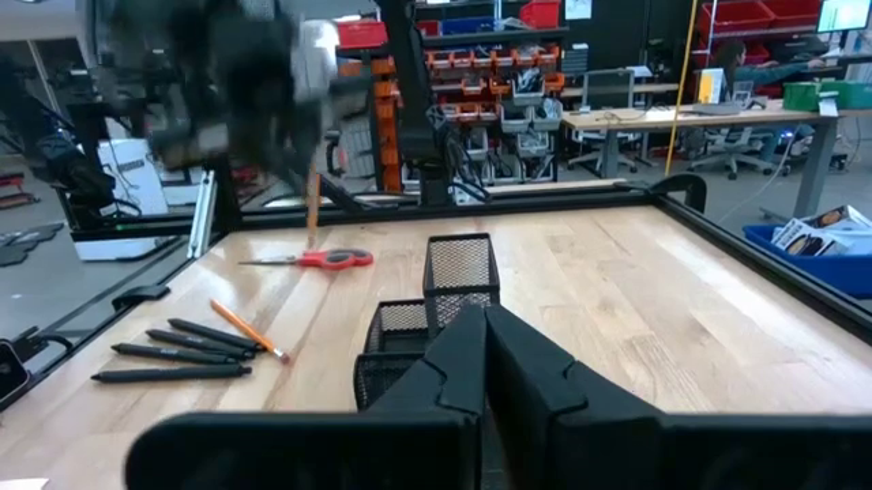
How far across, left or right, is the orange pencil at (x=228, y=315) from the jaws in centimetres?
left: 24.2
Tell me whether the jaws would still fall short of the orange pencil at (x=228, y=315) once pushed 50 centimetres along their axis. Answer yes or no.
No.
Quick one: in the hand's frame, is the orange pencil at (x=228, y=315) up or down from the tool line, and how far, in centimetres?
down: 18.4
